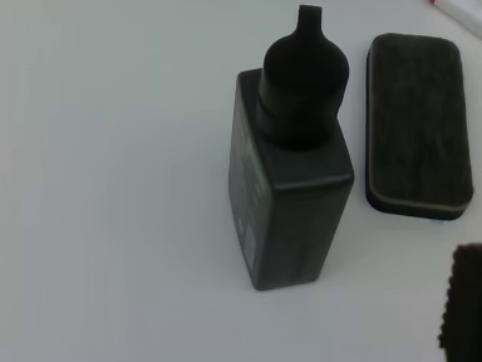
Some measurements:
Question: Camera-to-dark green pump bottle range? Answer in a sentence.
Answer: The camera is 30.0 cm from the dark green pump bottle.

Question: width of the black eraser? Tell me briefly.
Answer: Best guess: 5.2 cm.

Question: I need the actual distance from the black eraser located at (418, 125) to the dark green pump bottle located at (293, 160), not the on-screen one. Tell me briefly.
Answer: 13.7 cm or so.

